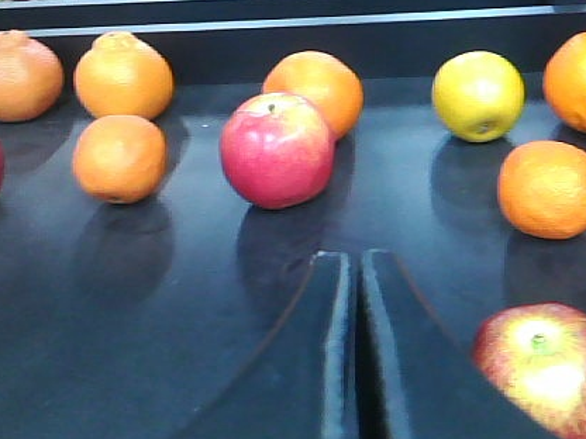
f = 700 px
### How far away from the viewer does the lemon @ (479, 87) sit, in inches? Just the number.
24.5

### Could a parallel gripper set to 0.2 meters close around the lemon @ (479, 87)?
Yep

